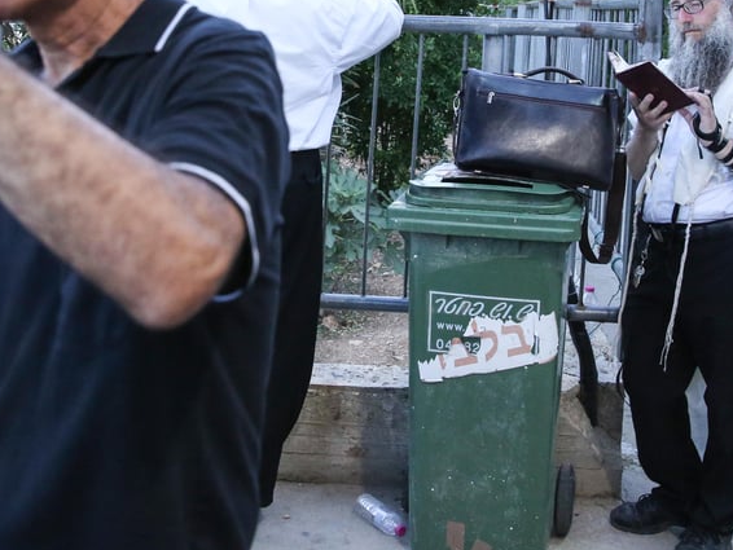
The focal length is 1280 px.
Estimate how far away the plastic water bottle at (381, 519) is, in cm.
433.2
